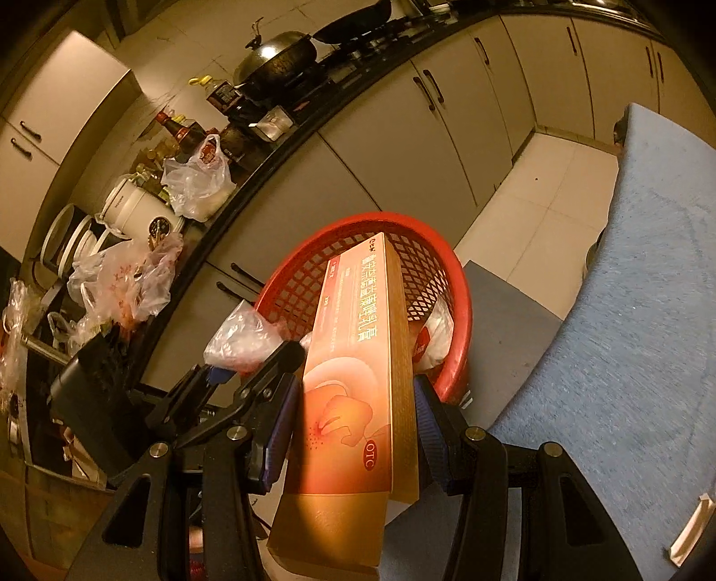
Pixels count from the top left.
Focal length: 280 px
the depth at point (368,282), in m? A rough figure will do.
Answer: 0.15 m from the camera.
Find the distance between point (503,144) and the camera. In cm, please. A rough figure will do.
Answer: Around 93 cm.
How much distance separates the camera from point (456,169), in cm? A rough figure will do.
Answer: Somewhere near 84 cm.
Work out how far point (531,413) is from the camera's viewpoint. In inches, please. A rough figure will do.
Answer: Its depth is about 6 in.
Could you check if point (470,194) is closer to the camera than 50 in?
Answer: Yes
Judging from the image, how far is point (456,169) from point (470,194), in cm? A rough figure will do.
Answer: 16 cm
